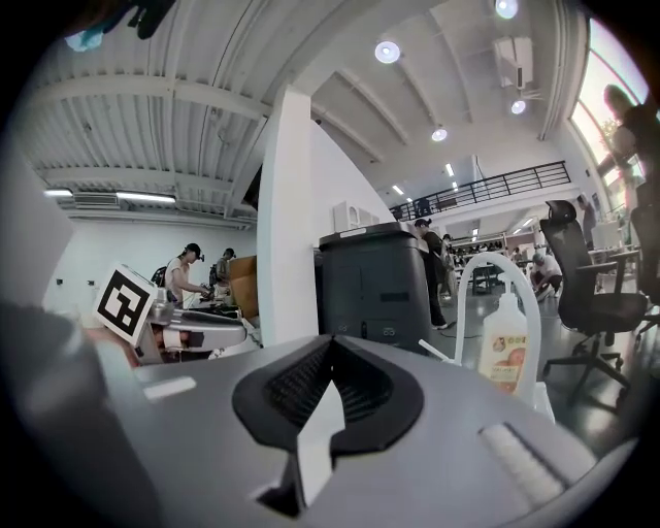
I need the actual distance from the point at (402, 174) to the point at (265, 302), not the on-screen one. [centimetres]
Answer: ~634.0 cm.
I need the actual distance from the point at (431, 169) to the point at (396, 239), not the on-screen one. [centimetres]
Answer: ~588.2 cm.
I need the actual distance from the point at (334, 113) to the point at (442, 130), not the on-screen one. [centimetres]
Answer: ~337.9 cm.
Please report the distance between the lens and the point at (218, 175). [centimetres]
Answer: ~214.9 cm.
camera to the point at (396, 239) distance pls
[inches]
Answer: ~25.9 in.
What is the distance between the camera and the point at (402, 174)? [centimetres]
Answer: ~517.6 cm.
